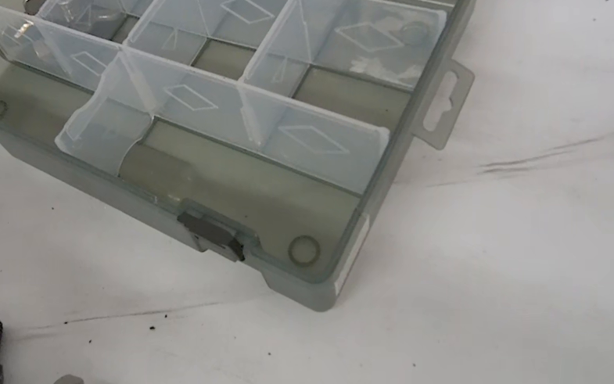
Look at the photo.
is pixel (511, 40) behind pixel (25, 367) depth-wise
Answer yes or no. Yes
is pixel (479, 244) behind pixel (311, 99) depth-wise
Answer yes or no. No
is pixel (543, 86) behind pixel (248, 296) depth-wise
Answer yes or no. Yes
